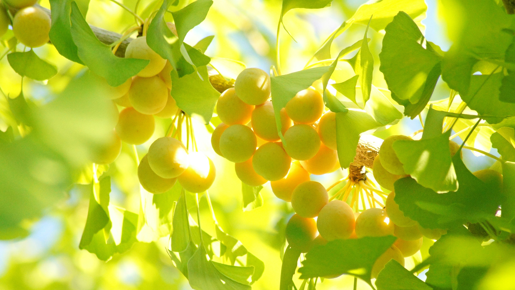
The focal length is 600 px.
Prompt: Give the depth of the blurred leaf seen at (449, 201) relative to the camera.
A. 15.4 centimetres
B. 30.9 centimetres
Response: B.

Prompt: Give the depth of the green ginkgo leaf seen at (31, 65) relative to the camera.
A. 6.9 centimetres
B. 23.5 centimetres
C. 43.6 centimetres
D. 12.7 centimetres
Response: C.

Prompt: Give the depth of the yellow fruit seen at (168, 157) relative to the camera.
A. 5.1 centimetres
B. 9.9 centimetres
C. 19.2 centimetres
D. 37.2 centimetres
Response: D.

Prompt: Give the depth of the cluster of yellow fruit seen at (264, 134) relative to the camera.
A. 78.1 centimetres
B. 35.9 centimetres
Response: B.

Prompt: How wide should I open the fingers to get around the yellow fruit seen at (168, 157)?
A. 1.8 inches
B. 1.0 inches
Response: B.

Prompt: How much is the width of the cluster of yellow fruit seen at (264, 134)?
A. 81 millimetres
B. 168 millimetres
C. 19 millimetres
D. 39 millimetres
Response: A.

